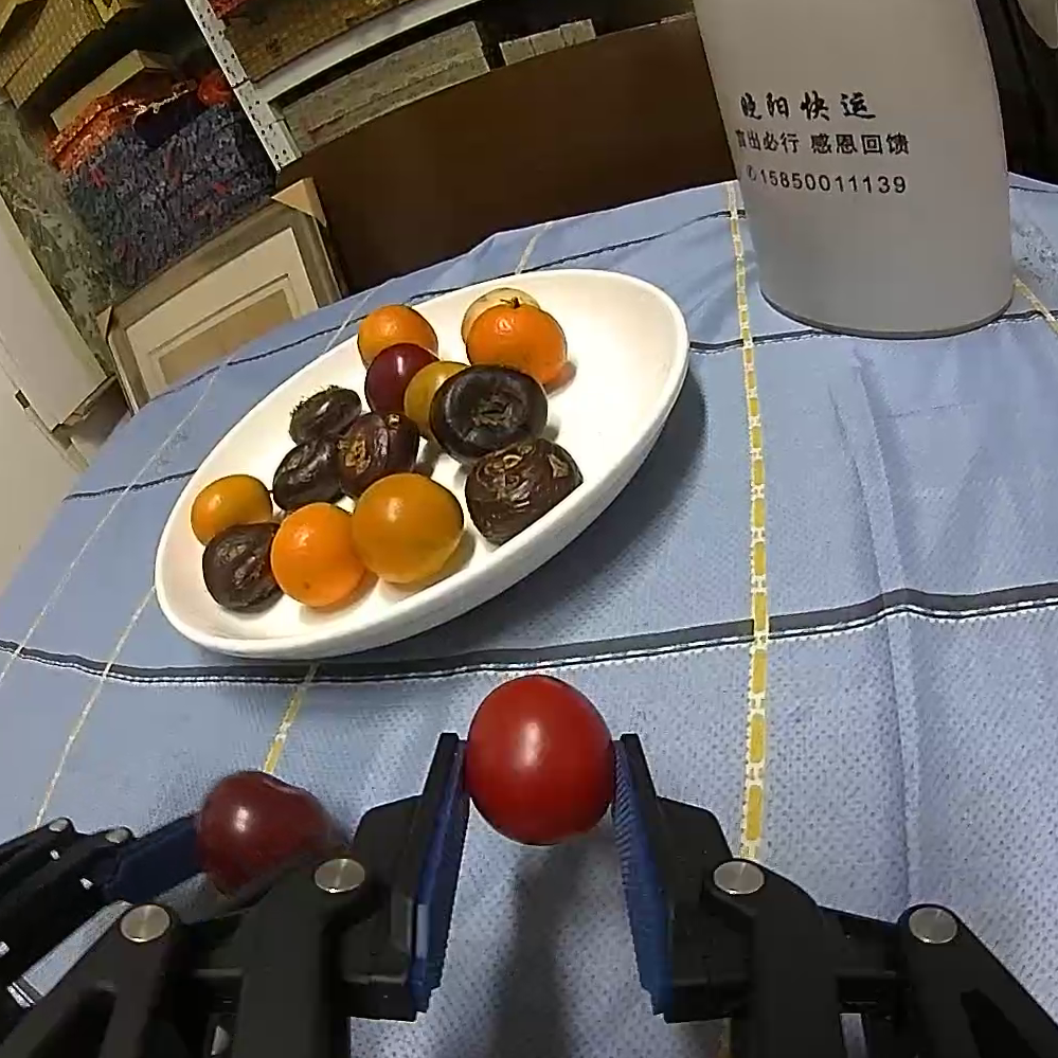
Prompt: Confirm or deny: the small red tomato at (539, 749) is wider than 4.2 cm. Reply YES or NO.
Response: NO

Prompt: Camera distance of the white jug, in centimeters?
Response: roughly 21.4 cm

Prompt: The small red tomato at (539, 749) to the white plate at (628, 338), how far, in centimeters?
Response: roughly 21.7 cm

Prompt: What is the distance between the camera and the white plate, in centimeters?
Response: roughly 27.4 cm

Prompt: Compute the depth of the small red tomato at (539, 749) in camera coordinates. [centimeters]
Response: roughly 11.4 cm

